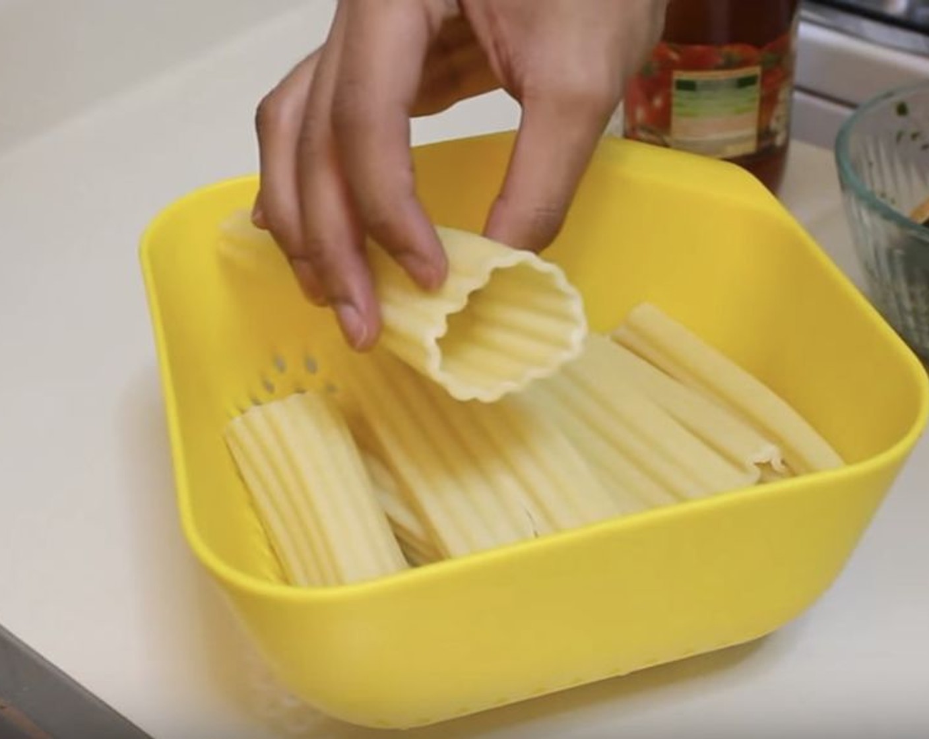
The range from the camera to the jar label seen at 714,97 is 86.9 centimeters.
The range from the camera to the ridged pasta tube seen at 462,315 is 69.8 centimeters.
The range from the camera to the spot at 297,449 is 71.6 centimeters.
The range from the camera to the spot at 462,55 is 74.8 centimeters.
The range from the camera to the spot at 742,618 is 66.8 centimeters.
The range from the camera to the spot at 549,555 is 61.2 centimeters.
